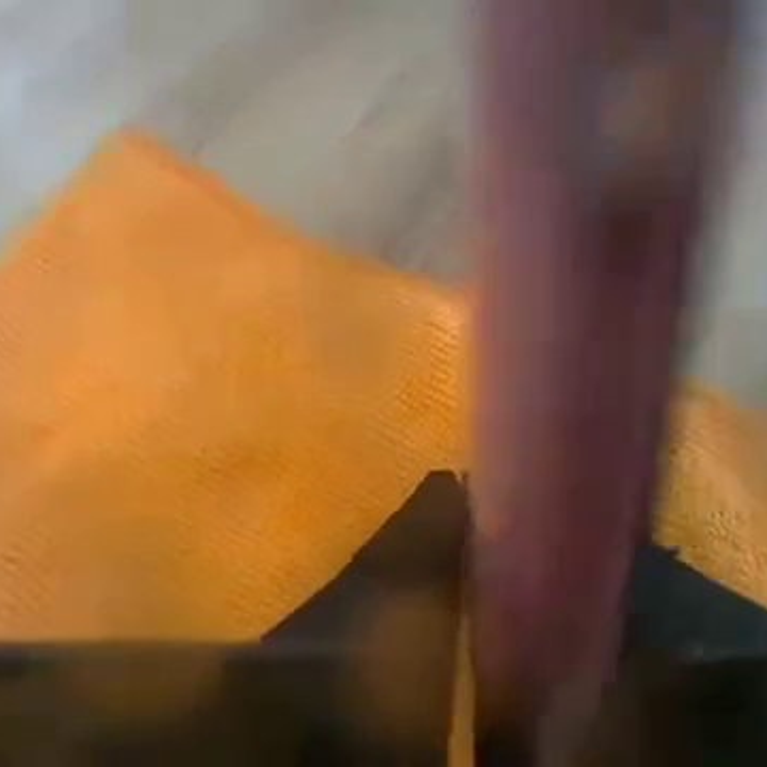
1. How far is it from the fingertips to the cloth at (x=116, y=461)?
roughly 8.8 centimetres
